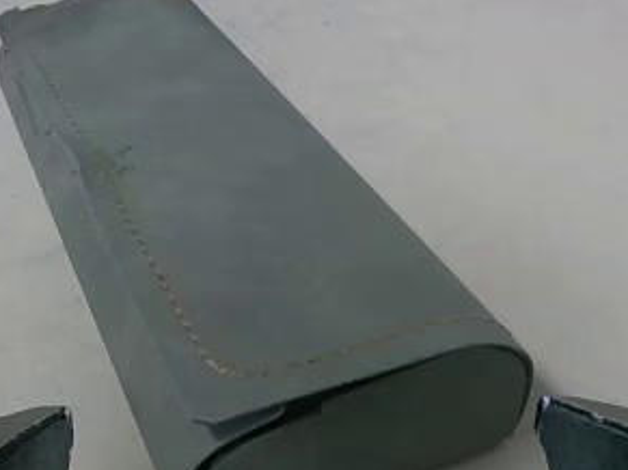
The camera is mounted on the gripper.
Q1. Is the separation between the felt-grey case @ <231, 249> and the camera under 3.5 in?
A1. No.

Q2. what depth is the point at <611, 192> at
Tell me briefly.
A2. 7.4 in from the camera.

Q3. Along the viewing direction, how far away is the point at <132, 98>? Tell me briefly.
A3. About 6.7 in from the camera.

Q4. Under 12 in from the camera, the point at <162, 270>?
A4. Yes.

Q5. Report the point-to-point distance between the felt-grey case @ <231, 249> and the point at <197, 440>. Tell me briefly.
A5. Best guess: 1.4 in.

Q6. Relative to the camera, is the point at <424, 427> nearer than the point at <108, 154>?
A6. Yes.

